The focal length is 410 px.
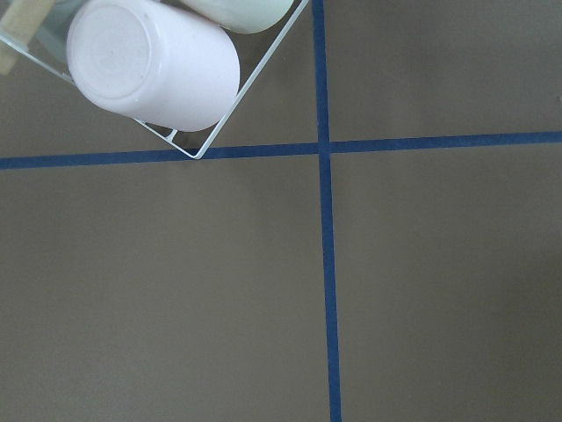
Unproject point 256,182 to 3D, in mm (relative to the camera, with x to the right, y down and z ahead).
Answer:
(-22, -27, 361)

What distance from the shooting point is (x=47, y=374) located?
371mm

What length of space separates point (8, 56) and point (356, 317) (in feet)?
1.02

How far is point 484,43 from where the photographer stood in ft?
1.16

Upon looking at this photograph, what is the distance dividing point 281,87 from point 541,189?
0.24 metres

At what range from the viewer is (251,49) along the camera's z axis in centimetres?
35.6

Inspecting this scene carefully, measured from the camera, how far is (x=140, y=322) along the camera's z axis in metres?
0.37

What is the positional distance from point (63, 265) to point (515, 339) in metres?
0.41

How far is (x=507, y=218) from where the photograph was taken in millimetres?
357

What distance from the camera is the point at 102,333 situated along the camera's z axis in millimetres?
369

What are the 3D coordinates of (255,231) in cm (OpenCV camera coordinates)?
(-2.3, 1.6, 36.3)

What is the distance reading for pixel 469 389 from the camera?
363 millimetres

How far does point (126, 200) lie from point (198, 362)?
159mm

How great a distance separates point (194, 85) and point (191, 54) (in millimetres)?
16

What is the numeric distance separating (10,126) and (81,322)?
187mm

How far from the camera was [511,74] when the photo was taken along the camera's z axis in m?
0.35

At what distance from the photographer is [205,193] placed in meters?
0.36

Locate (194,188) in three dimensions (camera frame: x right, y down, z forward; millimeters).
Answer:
(-77, -22, 363)
